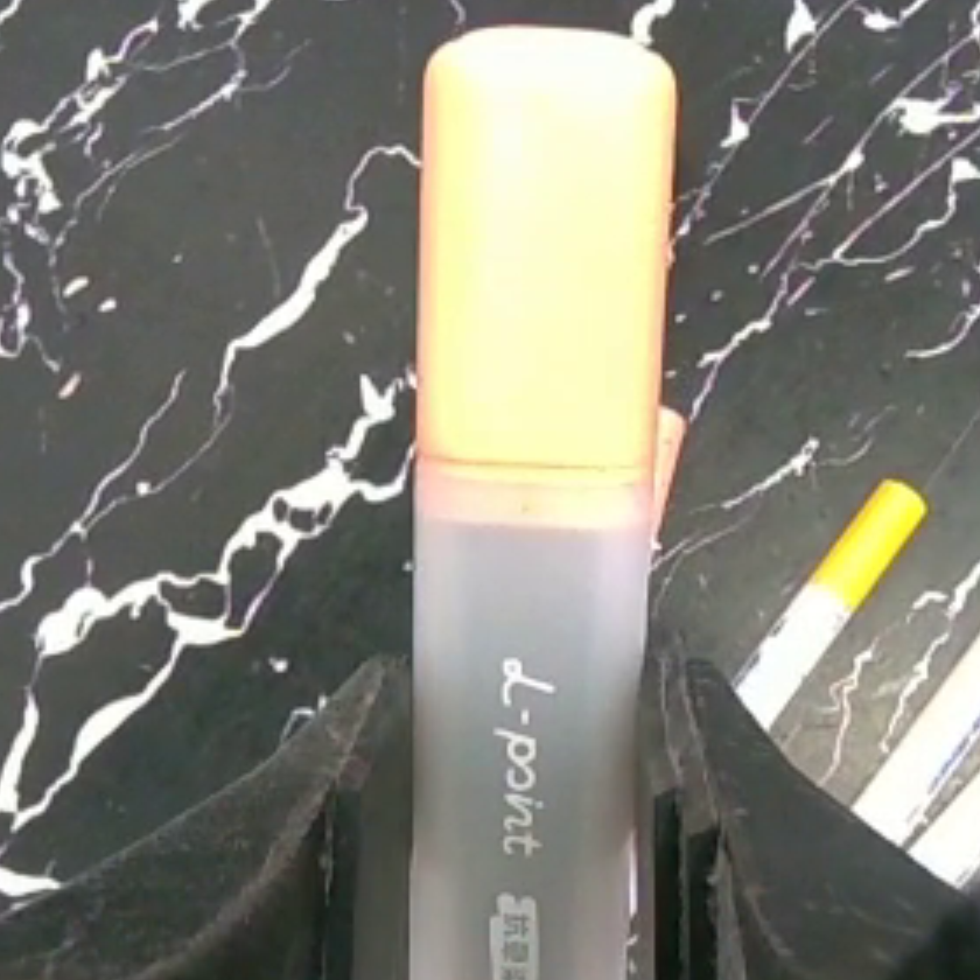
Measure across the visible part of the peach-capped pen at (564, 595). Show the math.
Real span ≈ 2.3 cm
Endpoints: (415, 590), (646, 599)
Span in the image = √((646 − 415)² + (599 − 590)²) = 231 px
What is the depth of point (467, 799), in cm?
13.7
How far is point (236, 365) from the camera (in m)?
0.36
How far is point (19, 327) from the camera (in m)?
0.37
